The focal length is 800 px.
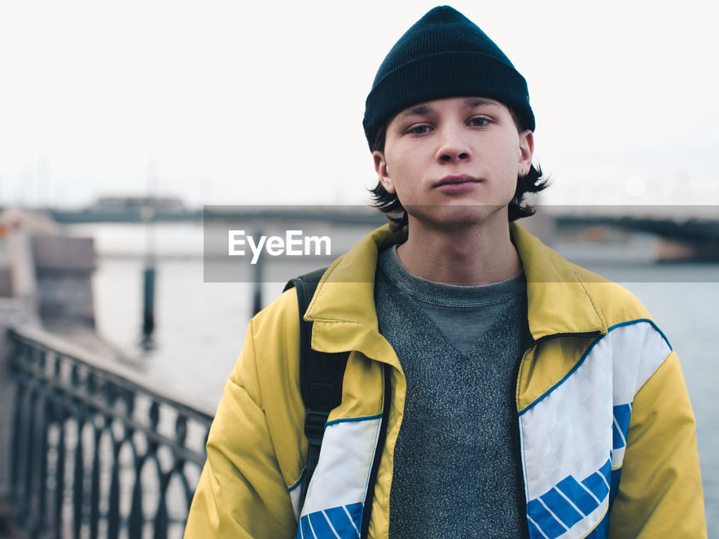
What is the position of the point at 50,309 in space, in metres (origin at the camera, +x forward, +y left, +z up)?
(21.24, 8.16, -1.06)

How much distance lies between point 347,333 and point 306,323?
105 millimetres

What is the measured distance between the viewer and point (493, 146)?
1.60 metres

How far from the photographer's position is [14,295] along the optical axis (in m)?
19.1

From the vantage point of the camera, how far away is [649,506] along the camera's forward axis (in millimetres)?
1548

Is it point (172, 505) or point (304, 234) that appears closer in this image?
point (304, 234)

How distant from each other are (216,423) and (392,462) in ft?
1.19

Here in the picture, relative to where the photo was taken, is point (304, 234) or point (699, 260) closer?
point (304, 234)

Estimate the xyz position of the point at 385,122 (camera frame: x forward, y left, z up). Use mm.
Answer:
(1748, -57, 322)

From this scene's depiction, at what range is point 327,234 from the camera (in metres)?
3.06

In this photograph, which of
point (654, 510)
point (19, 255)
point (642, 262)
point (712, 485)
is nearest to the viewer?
point (654, 510)

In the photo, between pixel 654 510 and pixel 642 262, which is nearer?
pixel 654 510

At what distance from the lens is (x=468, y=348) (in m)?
1.61

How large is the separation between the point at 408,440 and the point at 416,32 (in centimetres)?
85

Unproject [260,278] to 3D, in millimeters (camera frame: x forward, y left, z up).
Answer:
(30890, 3781, -354)

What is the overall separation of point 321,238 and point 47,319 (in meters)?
20.1

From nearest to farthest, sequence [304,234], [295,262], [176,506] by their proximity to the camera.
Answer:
[304,234], [176,506], [295,262]

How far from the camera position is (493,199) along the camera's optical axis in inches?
62.1

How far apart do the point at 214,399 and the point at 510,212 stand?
15.5m

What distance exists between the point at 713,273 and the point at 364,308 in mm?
71231

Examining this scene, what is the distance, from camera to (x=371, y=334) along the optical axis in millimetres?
1560

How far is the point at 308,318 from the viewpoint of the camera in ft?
5.20

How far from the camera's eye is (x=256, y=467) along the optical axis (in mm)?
1576
